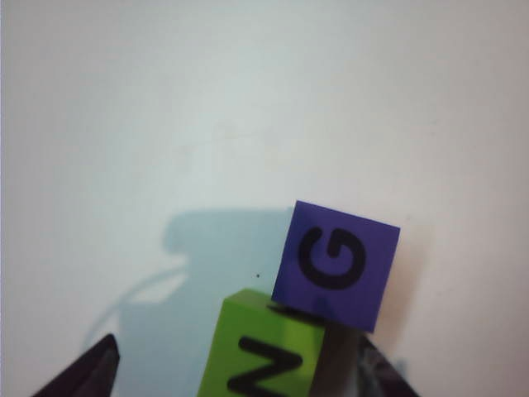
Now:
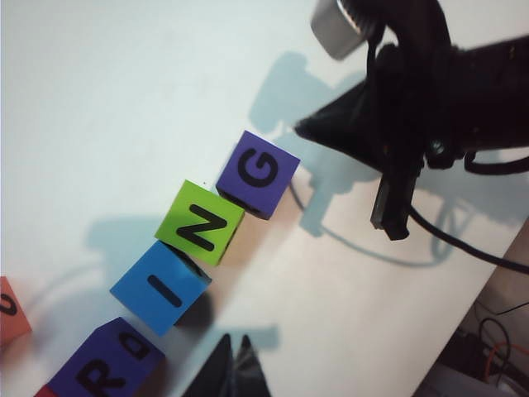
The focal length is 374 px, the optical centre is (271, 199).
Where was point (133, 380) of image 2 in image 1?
out of view
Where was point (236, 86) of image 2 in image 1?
[272, 124]
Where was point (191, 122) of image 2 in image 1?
[222, 193]
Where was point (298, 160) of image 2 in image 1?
[398, 230]
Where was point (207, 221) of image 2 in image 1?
[271, 361]
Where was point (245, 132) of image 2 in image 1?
[299, 203]
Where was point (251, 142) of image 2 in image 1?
[311, 217]
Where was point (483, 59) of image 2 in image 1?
moved
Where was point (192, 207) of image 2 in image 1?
[243, 343]
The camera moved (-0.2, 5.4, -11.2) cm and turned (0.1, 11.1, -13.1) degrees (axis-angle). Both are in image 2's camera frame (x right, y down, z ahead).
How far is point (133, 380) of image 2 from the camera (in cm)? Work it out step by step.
Same point in image 1: out of view, so can't triangulate
Depth: about 26.5 cm
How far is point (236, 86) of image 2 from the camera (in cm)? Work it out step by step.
Same point in image 1: (272, 124)
Lens distortion: small
With the camera's turn undone = (272, 124) rotated by (-0.1, -11.1, 13.1) degrees = (217, 118)
Shift in y = 118 - 86 = 32 px
Pixels from centre = 118 - 199 = -81 px
Depth = (focal length * move down - pixels from centre * move ahead) / shift = (374 * 5.4 - (-81) * (-11.2)) / 32 = (2019.6 - 907.2) / 32 = 1112.4 / 32 = 34.8 cm
